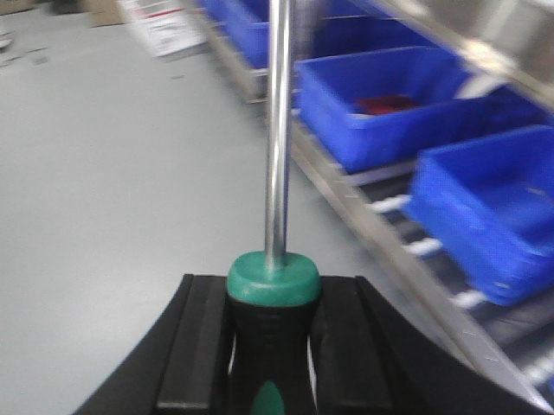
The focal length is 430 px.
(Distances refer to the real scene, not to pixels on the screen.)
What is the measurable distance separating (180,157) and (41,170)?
528mm

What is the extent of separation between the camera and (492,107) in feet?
3.915

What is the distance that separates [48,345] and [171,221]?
0.516 metres

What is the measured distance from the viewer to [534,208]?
42.90 inches

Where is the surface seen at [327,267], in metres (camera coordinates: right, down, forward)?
(0.167, 0.237, 1.360)

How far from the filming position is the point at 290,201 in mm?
1567

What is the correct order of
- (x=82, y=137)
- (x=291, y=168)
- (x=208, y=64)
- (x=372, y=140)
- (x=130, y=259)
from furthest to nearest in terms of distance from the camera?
1. (x=208, y=64)
2. (x=82, y=137)
3. (x=291, y=168)
4. (x=130, y=259)
5. (x=372, y=140)

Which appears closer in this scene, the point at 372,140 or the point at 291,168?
the point at 372,140

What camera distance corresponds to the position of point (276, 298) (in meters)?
0.105

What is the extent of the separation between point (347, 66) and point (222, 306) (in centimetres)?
129.5

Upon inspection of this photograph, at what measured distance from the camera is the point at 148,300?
128.0 cm

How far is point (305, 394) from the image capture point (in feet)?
0.364

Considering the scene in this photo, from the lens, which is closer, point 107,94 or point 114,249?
point 114,249

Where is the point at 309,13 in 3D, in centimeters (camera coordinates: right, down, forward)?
(10.2, -53.1, 127.3)

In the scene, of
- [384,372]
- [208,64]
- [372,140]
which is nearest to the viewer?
[384,372]

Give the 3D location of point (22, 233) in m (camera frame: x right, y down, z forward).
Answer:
(-0.846, 0.137, 1.459)

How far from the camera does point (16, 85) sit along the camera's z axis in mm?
2141

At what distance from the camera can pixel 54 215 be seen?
1.520 meters

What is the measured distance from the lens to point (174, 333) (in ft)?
0.306

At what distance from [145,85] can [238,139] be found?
2.159 feet

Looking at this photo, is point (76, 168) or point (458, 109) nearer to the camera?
point (458, 109)

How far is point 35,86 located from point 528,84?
2.224 metres
